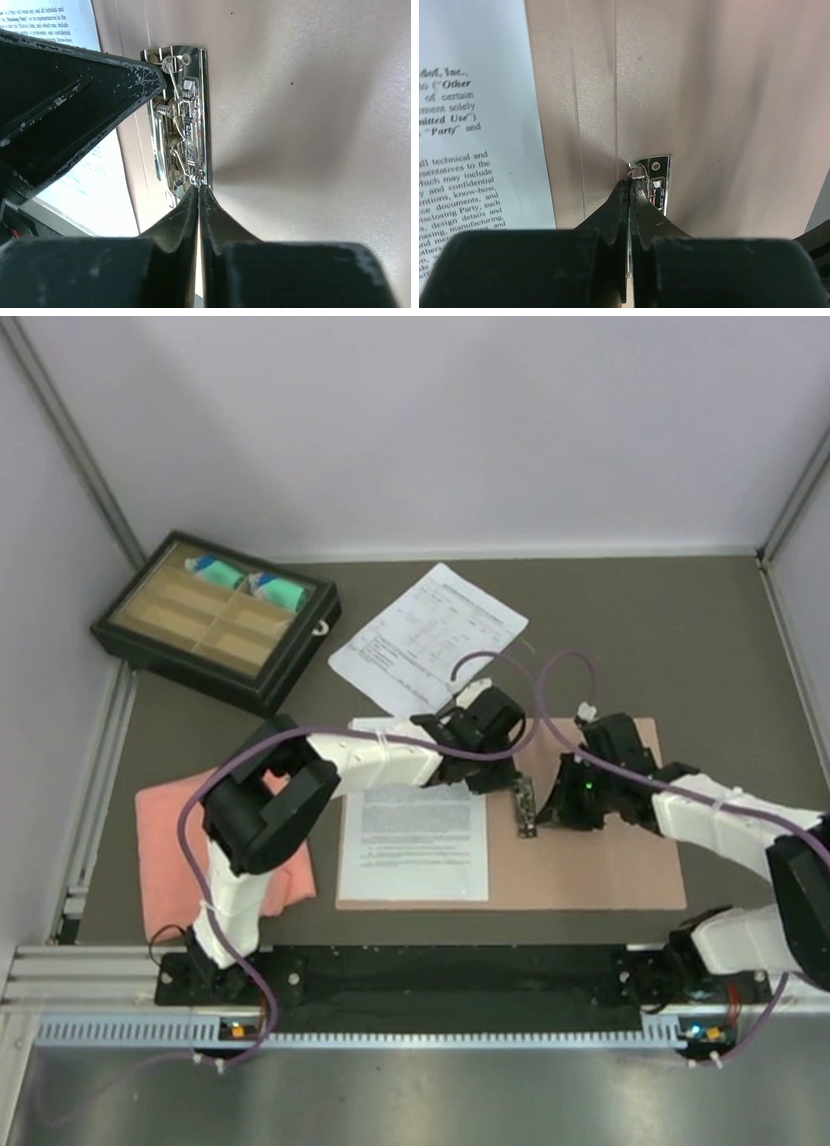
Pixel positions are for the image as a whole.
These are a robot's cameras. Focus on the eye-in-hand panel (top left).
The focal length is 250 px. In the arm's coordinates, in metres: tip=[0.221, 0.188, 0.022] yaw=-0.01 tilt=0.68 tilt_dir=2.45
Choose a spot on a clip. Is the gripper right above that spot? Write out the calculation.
Clip: at (189, 115)
Where the gripper would land: (205, 184)
Offset right in the picture ≈ -0.007 m
Offset up in the picture ≈ 0.043 m
Picture right, in the arm's axes = (cos(yaw), sin(yaw)) = (cos(-0.01), sin(-0.01)) = (1.000, -0.010)
Picture up, in the arm's axes = (-sin(yaw), cos(yaw)) = (0.010, 1.000)
Move = offset right · picture right + offset up · picture up = -0.007 · (1.000, -0.010) + 0.043 · (0.010, 1.000) = (-0.007, 0.043) m
New position = tip + move = (0.221, 0.188) + (-0.007, 0.043) = (0.214, 0.231) m
Length of the move = √((-0.007)² + 0.043²) = 0.044 m
Lined up (within 0.02 m)? 0.044 ≥ 0.02, so no
